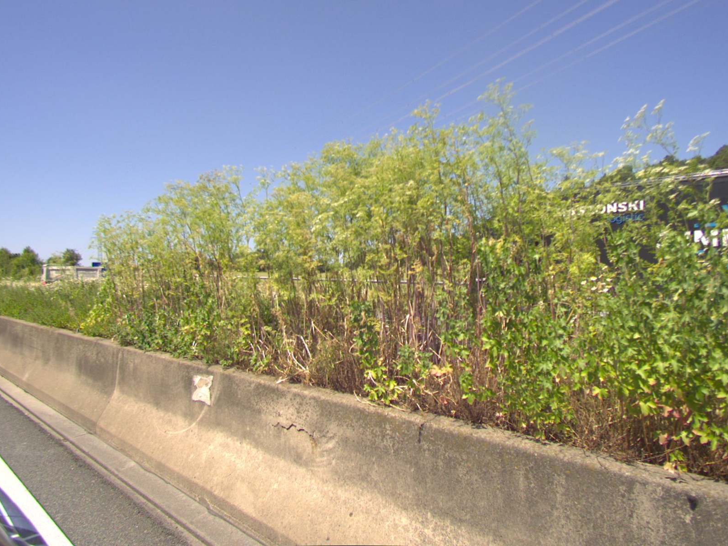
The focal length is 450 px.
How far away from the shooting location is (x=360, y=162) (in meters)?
3.89

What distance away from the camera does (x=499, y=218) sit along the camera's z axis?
3.13 meters

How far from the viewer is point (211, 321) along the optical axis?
12.2 ft

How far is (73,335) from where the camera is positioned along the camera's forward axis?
557 centimetres

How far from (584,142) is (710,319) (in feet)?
3.33

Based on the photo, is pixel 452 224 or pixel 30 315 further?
pixel 30 315

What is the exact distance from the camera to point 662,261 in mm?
2168

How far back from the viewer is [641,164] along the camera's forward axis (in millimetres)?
2195

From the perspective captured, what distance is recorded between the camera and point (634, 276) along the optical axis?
2220 millimetres

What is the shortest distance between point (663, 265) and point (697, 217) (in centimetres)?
26

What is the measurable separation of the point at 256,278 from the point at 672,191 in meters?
2.66

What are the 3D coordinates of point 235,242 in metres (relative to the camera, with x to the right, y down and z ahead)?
(-1.17, -0.27, 4.09)

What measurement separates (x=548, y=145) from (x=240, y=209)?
267 cm

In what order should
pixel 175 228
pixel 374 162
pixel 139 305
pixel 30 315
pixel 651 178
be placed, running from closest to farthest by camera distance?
pixel 651 178 → pixel 374 162 → pixel 175 228 → pixel 139 305 → pixel 30 315

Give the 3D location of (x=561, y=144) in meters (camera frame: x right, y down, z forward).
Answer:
(1.03, -0.65, 2.38)

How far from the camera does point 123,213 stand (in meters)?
5.02

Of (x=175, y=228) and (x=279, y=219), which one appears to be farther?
(x=175, y=228)

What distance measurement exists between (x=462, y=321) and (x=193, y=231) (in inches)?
101

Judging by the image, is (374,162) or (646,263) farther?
(374,162)

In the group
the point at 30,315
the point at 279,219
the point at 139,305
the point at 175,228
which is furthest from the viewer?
the point at 30,315

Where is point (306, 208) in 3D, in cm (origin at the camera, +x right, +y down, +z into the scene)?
(-42, -45, 328)

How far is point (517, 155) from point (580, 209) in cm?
43

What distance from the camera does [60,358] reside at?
5784mm
